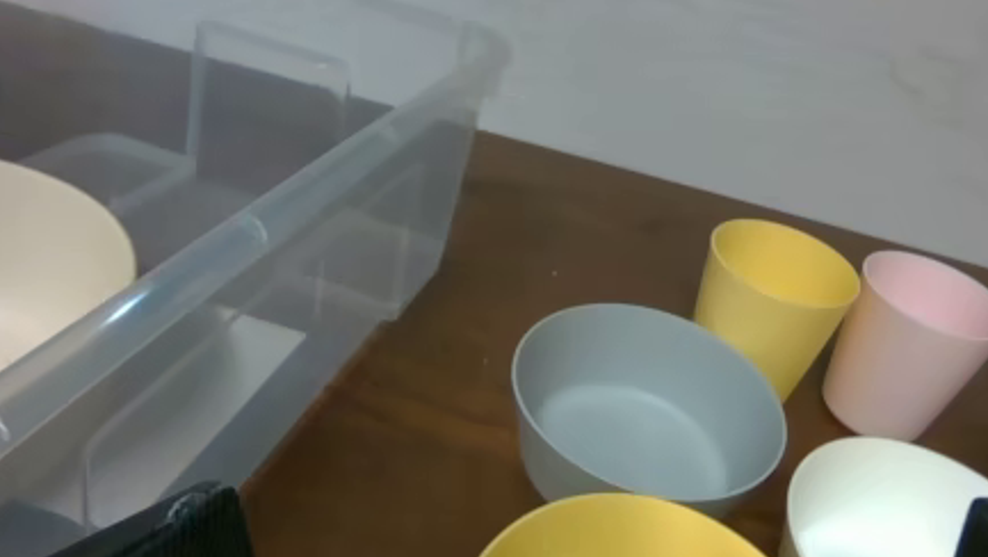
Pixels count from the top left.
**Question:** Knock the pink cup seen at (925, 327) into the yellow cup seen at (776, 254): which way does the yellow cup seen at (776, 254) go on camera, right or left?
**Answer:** left

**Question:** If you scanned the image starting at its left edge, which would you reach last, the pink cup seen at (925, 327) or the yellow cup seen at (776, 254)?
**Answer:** the pink cup

